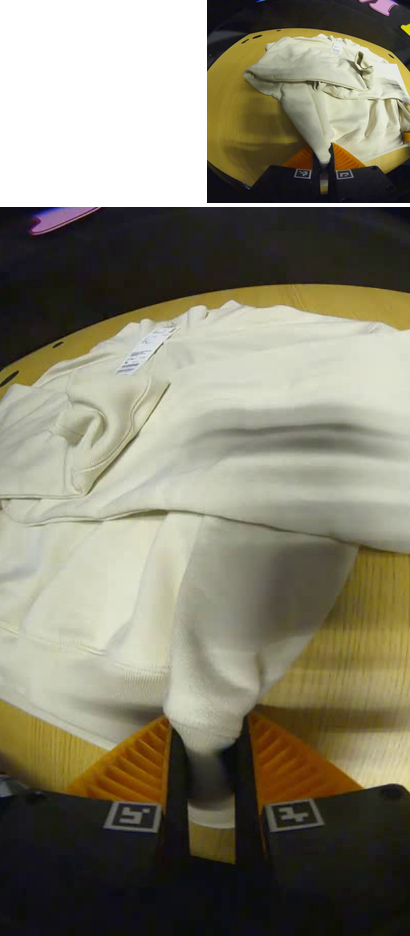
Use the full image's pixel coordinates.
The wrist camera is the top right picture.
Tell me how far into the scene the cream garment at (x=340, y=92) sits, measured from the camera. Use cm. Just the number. 18
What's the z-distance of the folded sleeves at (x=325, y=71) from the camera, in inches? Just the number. 7
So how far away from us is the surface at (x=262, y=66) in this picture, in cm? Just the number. 19
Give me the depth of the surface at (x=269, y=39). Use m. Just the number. 0.32
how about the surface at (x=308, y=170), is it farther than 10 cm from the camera No
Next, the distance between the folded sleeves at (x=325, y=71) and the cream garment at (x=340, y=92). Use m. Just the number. 0.06
